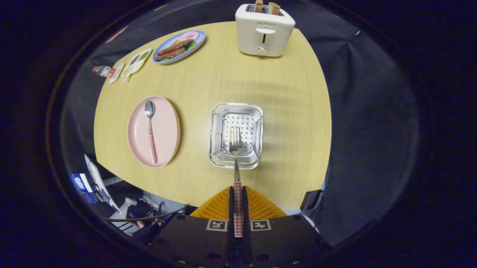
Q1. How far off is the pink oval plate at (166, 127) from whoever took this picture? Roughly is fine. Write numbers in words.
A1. Two hundred sixty-six millimetres.

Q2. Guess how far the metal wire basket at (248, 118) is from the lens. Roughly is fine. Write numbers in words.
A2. Two hundred sixty-five millimetres.

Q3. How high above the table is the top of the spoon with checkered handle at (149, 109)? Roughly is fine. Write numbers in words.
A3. Twenty millimetres.

